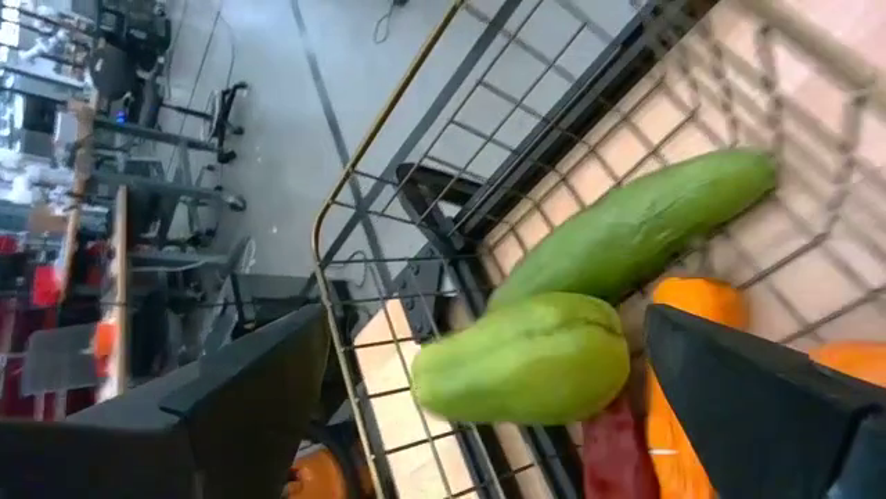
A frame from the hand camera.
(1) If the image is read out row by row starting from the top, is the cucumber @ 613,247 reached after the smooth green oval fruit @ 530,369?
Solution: no
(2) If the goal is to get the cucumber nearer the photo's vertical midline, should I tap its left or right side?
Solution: right
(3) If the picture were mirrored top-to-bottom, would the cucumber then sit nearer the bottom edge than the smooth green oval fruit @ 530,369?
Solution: yes
